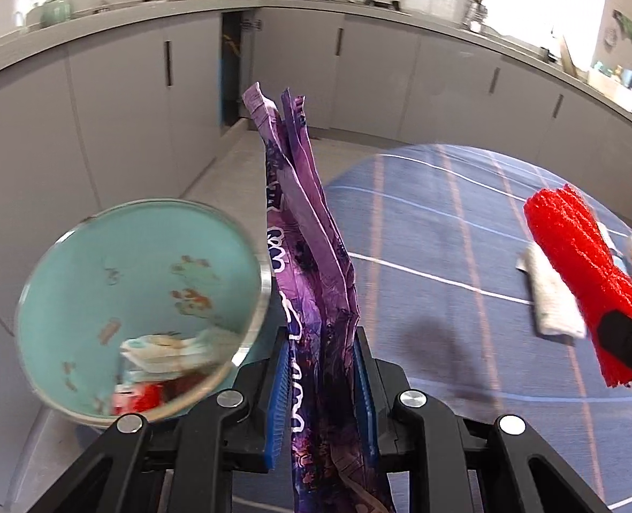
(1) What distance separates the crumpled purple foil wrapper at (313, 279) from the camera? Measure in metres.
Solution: 0.130 metres
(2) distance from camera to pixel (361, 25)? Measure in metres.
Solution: 1.316 metres
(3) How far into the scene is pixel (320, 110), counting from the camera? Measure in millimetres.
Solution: 1676 millimetres
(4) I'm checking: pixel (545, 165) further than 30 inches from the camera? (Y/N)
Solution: Y
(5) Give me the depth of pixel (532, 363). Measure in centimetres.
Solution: 19.6 centimetres
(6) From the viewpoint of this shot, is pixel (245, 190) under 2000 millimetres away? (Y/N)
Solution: Y
